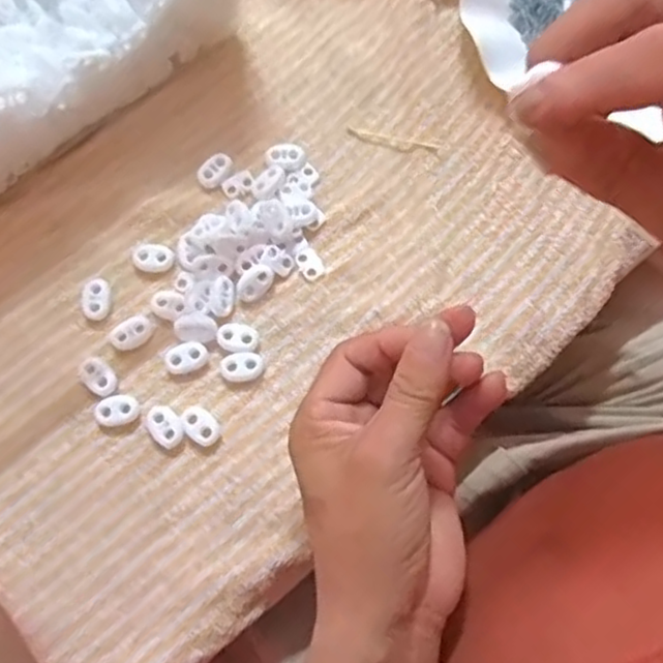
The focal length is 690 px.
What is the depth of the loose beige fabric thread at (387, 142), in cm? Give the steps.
Edge pixels: (348, 134), (439, 151)
Physical span ≈ 5.5 cm
Span in pixels = sqrt((439 - 348)^2 + (151 - 134)^2) = 93 px
Distance = focal length * physical span / span in pixels = 690 * 5.5 / 93 = 40.8 cm
